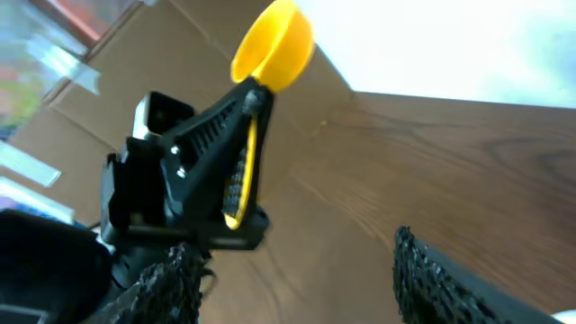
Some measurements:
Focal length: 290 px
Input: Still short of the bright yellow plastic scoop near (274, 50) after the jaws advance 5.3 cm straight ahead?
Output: yes
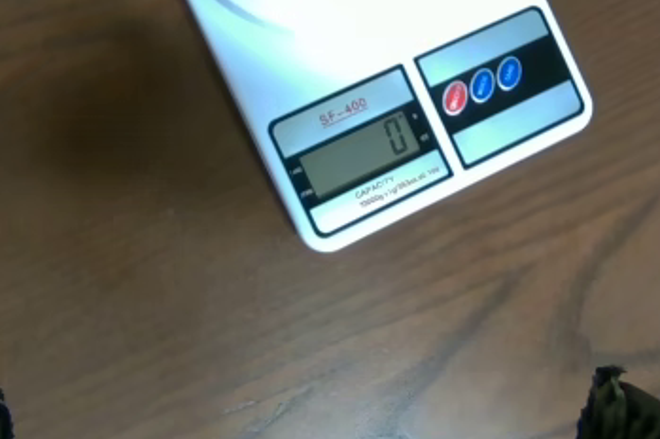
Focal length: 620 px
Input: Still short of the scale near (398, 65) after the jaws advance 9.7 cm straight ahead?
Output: yes
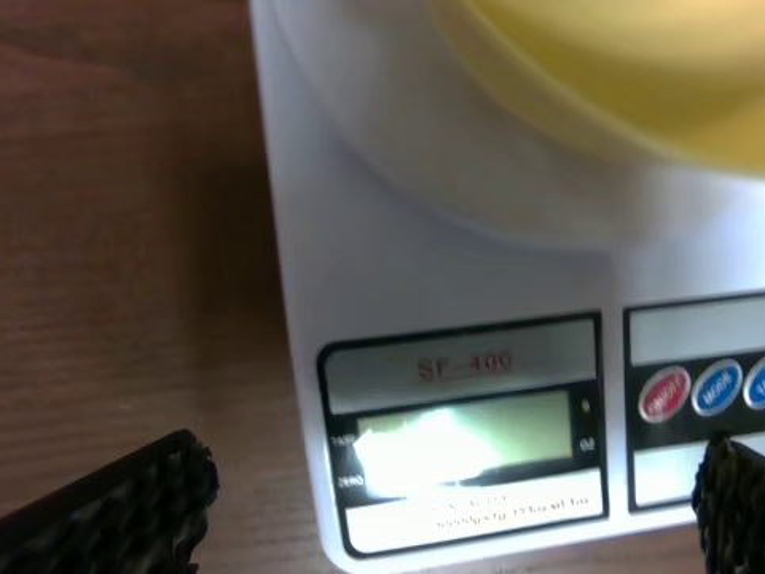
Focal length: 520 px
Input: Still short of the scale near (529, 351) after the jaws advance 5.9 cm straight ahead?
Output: no
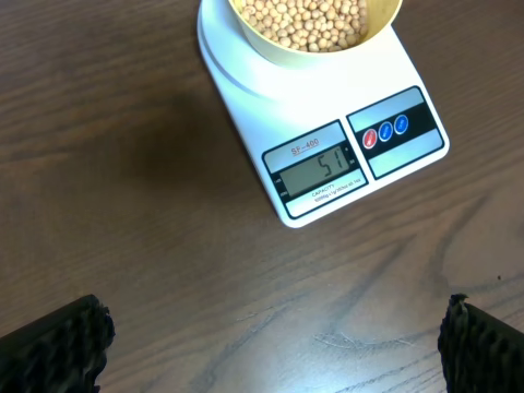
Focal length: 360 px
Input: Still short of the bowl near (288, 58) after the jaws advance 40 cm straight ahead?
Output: no
